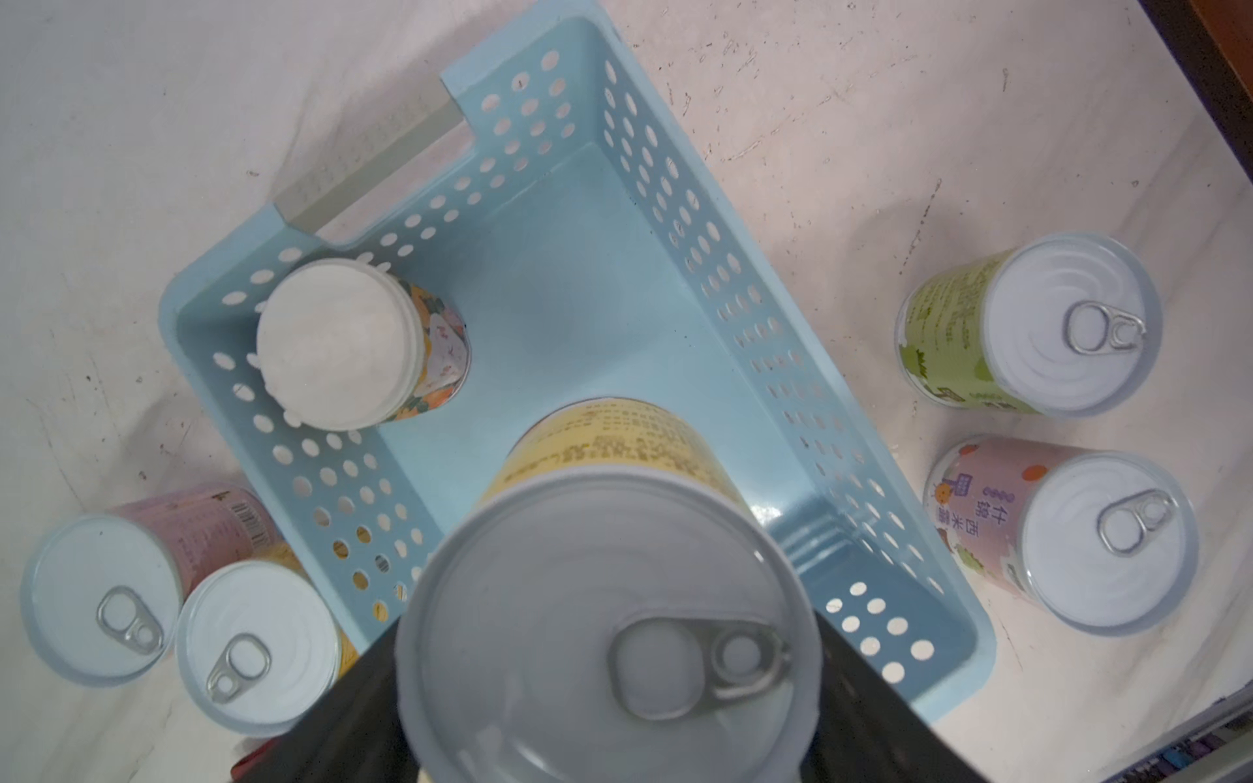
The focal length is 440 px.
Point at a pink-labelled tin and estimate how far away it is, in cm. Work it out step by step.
Location: (1064, 536)
Edges: (1049, 611), (1071, 448)
Size in the image = √((1071 - 1049)² + (611 - 448)²) = 164 px
True size ≈ 6.8 cm
Depth = focal length · true size / size in the image = 440 · 6.8 / 164 = 18.2 cm
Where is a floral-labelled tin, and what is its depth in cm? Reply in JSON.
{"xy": [339, 346], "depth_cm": 17.8}
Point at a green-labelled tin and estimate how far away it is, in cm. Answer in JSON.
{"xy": [1030, 326], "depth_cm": 19.0}
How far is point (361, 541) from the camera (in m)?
0.198
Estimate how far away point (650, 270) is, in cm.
24.8
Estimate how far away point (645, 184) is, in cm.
21.7
